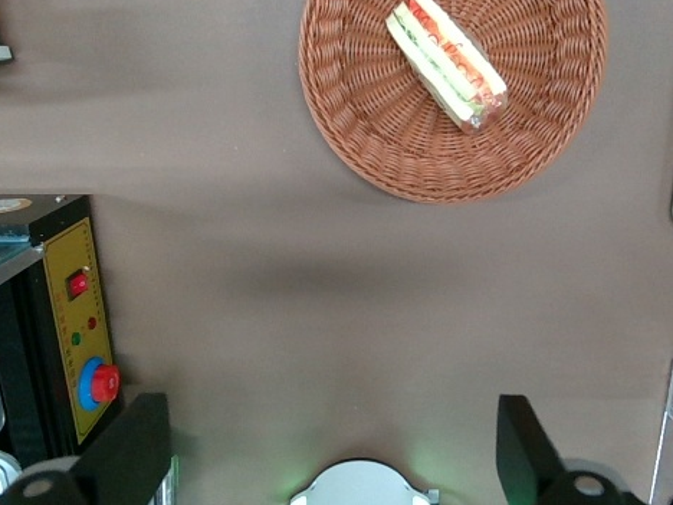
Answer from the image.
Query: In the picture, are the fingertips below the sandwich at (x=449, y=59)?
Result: Yes
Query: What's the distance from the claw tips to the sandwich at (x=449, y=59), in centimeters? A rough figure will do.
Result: About 39 cm
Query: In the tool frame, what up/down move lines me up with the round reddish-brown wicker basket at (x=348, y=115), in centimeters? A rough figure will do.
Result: Up by 9 cm
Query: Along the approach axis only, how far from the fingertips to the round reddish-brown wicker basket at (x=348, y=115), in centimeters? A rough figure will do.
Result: About 43 cm
